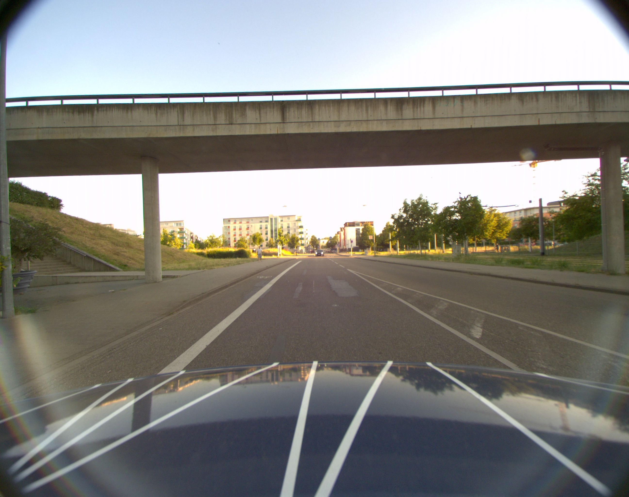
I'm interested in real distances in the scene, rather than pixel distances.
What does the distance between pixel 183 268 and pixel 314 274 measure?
441 inches

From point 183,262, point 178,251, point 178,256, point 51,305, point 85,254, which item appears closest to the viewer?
point 51,305

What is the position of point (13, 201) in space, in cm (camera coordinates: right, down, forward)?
(-2346, -388, 1716)

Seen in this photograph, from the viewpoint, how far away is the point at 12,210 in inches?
622

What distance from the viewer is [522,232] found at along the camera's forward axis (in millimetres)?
29205

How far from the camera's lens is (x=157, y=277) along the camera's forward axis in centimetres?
975

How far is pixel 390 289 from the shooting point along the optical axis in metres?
8.57

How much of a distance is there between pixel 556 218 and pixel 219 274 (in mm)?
34004

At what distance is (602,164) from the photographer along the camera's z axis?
9.99 metres

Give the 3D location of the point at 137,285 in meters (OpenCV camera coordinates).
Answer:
(-8.11, 1.56, 10.05)

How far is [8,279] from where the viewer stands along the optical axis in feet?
16.2

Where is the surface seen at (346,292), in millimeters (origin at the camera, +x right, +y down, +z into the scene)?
(1150, 1537, 8167)

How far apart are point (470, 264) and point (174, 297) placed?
18.7m

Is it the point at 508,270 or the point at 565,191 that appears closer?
the point at 508,270

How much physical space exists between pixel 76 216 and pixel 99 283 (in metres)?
16.3

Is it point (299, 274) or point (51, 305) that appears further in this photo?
point (299, 274)

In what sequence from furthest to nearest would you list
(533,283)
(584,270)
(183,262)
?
(183,262) → (584,270) → (533,283)

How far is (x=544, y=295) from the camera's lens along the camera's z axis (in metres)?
7.16

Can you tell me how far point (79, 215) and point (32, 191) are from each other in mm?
3154

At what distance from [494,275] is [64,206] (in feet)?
114

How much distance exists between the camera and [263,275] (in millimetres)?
13786

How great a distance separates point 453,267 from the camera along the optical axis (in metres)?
15.4

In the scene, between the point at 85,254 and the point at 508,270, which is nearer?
the point at 508,270
